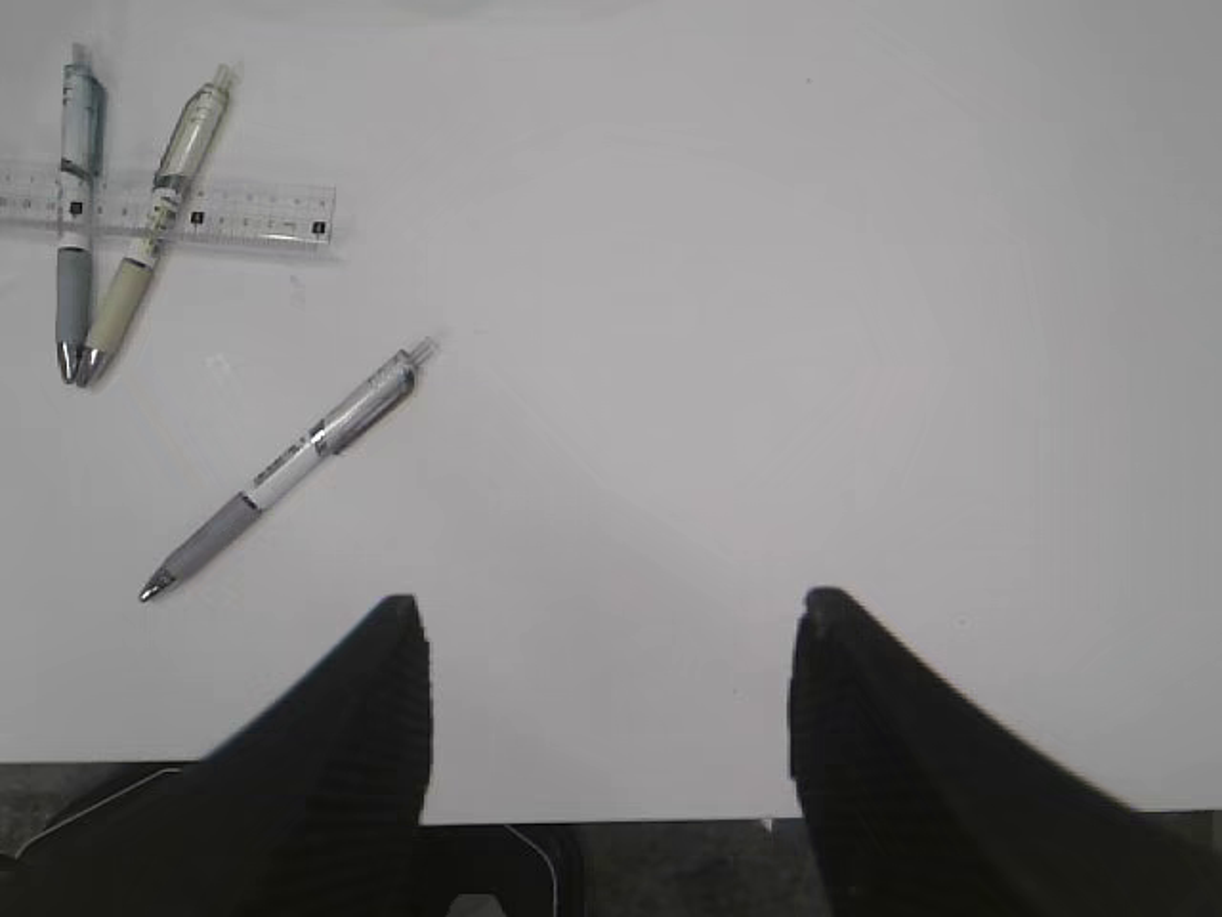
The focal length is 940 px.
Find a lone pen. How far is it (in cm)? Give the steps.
Pixel: (289, 469)
Endpoints: (142, 600), (434, 345)
Size in the image = sqrt((434 - 142)^2 + (600 - 345)^2) = 388 px
True size: about 15.0 cm
Depth = focal length * true size / size in the image = 940 * 15.0 / 388 = 36.3 cm
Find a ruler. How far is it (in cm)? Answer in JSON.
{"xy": [251, 209], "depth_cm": 39.3}
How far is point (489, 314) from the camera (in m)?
0.396
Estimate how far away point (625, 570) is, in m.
0.378
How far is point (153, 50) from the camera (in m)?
0.413
